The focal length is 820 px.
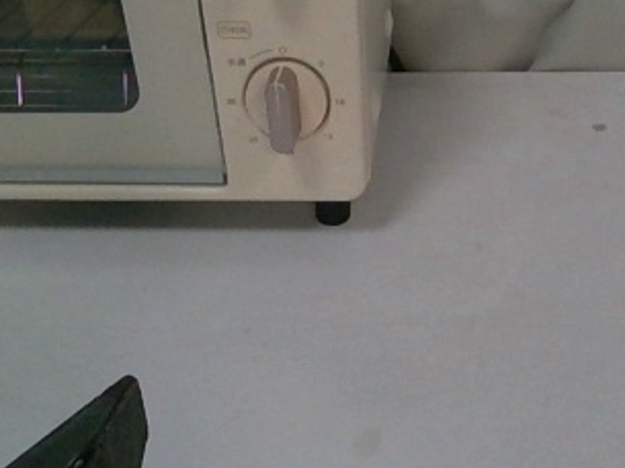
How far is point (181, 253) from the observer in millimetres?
406

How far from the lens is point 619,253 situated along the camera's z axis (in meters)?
0.38

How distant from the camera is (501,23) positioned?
552 mm

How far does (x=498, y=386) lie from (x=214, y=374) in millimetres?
113

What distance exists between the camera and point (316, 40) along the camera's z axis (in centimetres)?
33.7

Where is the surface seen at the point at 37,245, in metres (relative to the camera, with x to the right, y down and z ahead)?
(-0.135, 0.005, 0.421)

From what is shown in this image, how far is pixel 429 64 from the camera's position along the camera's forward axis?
581 mm

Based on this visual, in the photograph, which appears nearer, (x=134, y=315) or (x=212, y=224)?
(x=134, y=315)

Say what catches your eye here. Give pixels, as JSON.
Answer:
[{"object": "oven", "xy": [50, 1]}]

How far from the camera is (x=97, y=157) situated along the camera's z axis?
1.272 ft

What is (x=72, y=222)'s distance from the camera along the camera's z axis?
0.44 m

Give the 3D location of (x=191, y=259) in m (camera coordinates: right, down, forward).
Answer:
(-0.057, 0.012, 0.402)

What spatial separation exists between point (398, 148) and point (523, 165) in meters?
0.07

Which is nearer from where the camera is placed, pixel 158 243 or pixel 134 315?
pixel 134 315

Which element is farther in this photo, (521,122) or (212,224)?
(521,122)

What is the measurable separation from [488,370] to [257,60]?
16.0 cm

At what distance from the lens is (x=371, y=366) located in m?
0.33

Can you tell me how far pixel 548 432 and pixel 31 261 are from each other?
256 millimetres
